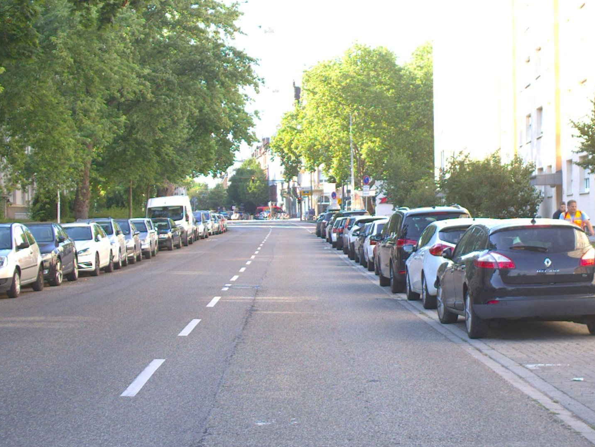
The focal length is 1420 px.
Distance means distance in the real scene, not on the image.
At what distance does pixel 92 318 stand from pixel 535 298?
7006mm

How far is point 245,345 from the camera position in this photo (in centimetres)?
1687

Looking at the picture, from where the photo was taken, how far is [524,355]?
1564cm

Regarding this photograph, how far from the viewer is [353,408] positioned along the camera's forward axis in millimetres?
11565

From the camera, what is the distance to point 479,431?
10.1m

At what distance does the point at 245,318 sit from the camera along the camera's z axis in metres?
21.4

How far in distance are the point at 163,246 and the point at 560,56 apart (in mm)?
21065

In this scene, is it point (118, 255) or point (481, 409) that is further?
point (118, 255)

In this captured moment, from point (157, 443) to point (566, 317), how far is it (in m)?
8.41

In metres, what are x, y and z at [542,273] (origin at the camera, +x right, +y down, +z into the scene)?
(2.94, 0.59, 17.04)

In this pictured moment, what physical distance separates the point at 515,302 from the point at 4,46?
48.0 ft

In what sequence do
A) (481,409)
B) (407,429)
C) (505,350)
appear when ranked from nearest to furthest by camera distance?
1. (407,429)
2. (481,409)
3. (505,350)

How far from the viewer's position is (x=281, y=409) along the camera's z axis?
1137 centimetres

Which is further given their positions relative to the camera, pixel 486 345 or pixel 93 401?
pixel 486 345

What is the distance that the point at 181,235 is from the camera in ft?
204

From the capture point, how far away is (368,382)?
13.2 m

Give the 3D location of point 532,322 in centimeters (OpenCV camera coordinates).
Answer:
(292, 122, 1763)

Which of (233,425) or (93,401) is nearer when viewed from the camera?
(233,425)

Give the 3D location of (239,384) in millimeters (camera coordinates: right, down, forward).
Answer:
(-528, 1462, 13002)

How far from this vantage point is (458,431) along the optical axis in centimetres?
1024

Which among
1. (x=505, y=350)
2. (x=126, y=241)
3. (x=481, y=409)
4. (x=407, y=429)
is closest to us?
(x=407, y=429)

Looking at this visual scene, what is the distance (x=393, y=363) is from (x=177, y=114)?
62.0 meters

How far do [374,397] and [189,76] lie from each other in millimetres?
60734
